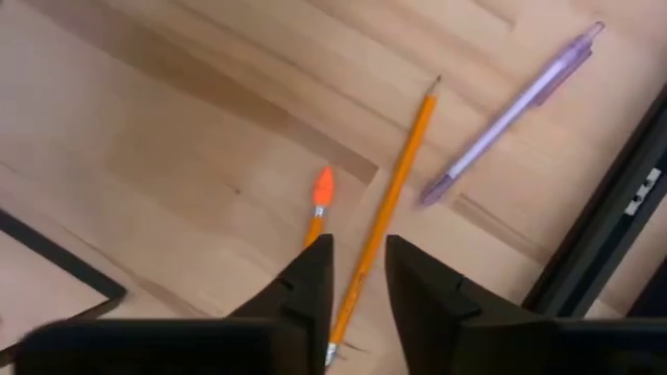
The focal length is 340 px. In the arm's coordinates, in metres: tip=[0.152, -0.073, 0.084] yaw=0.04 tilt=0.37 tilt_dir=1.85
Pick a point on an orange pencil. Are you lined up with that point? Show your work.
Orange pencil: pixel (388, 208)
Spot straight below the gripper: (362, 218)
Error right in the image ≈ 0.016 m
Error up in the image ≈ 0.006 m
Image right, in the arm's axes = (cos(yaw), sin(yaw)) = (cos(0.04), sin(0.04)) = (0.999, 0.040)
Image up, in the arm's axes = (-sin(yaw), cos(yaw)) = (-0.040, 0.999)
Move = error right · image right + error up · image up = 0.016 · (0.999, 0.040) + 0.006 · (-0.040, 0.999) = (0.016, 0.007) m
Goal = tip + move = (0.152, -0.073) + (0.016, 0.007) = (0.168, -0.066) m
Length of the move = √(0.016² + 0.007²) = 0.017 m
Lined up (within 0.02 m)? 0.017 < 0.02, so yes
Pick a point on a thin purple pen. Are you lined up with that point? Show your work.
Thin purple pen: pixel (515, 107)
Spot straight below the gripper: (362, 218)
Error right in the image ≈ 0.092 m
Error up in the image ≈ 0.068 m
Image right, in the arm's axes = (cos(yaw), sin(yaw)) = (cos(0.04), sin(0.04)) = (0.999, 0.040)
Image up, in the arm's axes = (-sin(yaw), cos(yaw)) = (-0.040, 0.999)
Move = error right · image right + error up · image up = 0.092 · (0.999, 0.040) + 0.068 · (-0.040, 0.999) = (0.089, 0.072) m
Goal = tip + move = (0.152, -0.073) + (0.089, 0.072) = (0.241, -0.001) m
Length of the move = √(0.089² + 0.072²) = 0.114 m
Lined up (within 0.02 m)? 0.114 ≥ 0.02, so no
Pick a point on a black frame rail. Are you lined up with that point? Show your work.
Black frame rail: pixel (603, 240)
Spot straight below the gripper: (362, 218)
Error right in the image ≈ 0.136 m
Error up in the image ≈ -0.009 m
Image right, in the arm's axes = (cos(yaw), sin(yaw)) = (cos(0.04), sin(0.04)) = (0.999, 0.040)
Image up, in the arm's axes = (-sin(yaw), cos(yaw)) = (-0.040, 0.999)
Move = error right · image right + error up · image up = 0.136 · (0.999, 0.040) + (-0.009) · (-0.040, 0.999) = (0.136, -0.004) m
Goal = tip + move = (0.152, -0.073) + (0.136, -0.004) = (0.288, -0.077) m
Length of the move = √(0.136² + (-0.004)²) = 0.136 m
Lined up (within 0.02 m)? 0.136 ≥ 0.02, so no
